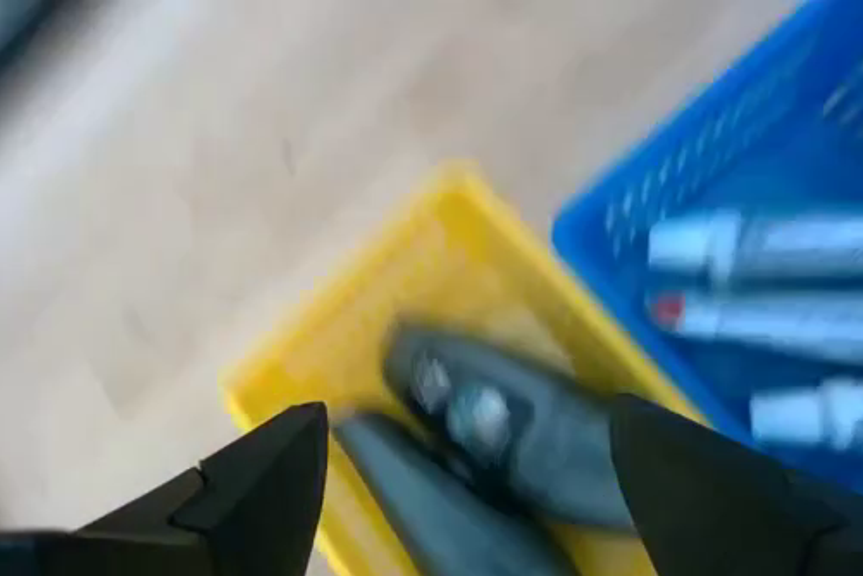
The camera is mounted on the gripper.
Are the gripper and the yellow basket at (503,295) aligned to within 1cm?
no
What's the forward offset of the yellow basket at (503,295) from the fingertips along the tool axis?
4.2in from the fingertips.
